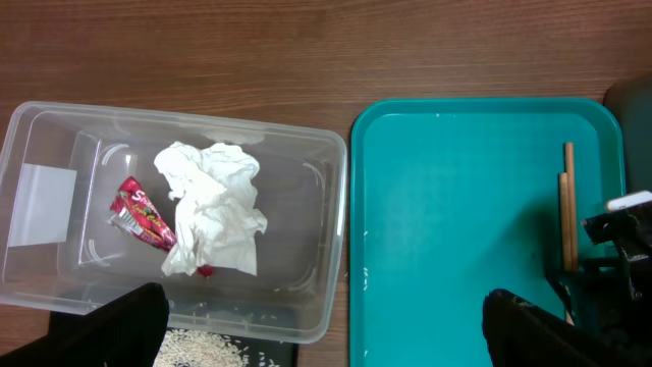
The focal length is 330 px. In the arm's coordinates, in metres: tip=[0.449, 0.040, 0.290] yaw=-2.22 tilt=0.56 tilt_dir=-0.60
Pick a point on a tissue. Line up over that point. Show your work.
Tissue: pixel (209, 173)
Spot straight below the gripper: (331, 246)
Offset right in the image ~ -0.130 m
Offset up in the image ~ 0.069 m
Image right, in the arm's axes = (cos(yaw), sin(yaw)) = (cos(-2.22), sin(-2.22)) = (-0.605, -0.797)
Image up, in the arm's axes = (-sin(yaw), cos(yaw)) = (0.797, -0.605)
Move = offset right * image right + offset up * image up = -0.130 * (-0.605, -0.797) + 0.069 * (0.797, -0.605) = (0.134, 0.062) m
New position = tip + move = (0.449, 0.040) + (0.134, 0.062) = (0.583, 0.102) m
Distance to move = sqrt(0.134**2 + 0.062**2) = 0.148 m
Lined up to begin with (within 0.02 m)? 0.148 >= 0.02, so no
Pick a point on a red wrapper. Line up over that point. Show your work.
Red wrapper: pixel (137, 219)
Spot straight below the gripper: (331, 246)
Offset right in the image ~ -0.209 m
Offset up in the image ~ 0.019 m
Image right, in the arm's axes = (cos(yaw), sin(yaw)) = (cos(-2.22), sin(-2.22)) = (-0.605, -0.797)
Image up, in the arm's axes = (-sin(yaw), cos(yaw)) = (0.797, -0.605)
Move = offset right * image right + offset up * image up = -0.209 * (-0.605, -0.797) + 0.019 * (0.797, -0.605) = (0.142, 0.155) m
New position = tip + move = (0.449, 0.040) + (0.142, 0.155) = (0.591, 0.195) m
Distance to move = sqrt(0.142**2 + 0.155**2) = 0.210 m
Lined up to begin with (within 0.02 m)? 0.210 >= 0.02, so no
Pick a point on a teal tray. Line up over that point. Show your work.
Teal tray: pixel (458, 158)
Spot straight below the gripper: (331, 246)
Offset right in the image ~ 0.147 m
Offset up in the image ~ 0.095 m
Image right, in the arm's axes = (cos(yaw), sin(yaw)) = (cos(-2.22), sin(-2.22)) = (-0.605, -0.797)
Image up, in the arm's axes = (-sin(yaw), cos(yaw)) = (0.797, -0.605)
Move = offset right * image right + offset up * image up = 0.147 * (-0.605, -0.797) + 0.095 * (0.797, -0.605) = (-0.013, -0.175) m
New position = tip + move = (0.449, 0.040) + (-0.013, -0.175) = (0.436, -0.135) m
Distance to move = sqrt((-0.013)**2 + (-0.175)**2) = 0.175 m
Lined up to begin with (within 0.02 m)? 0.175 >= 0.02, so no
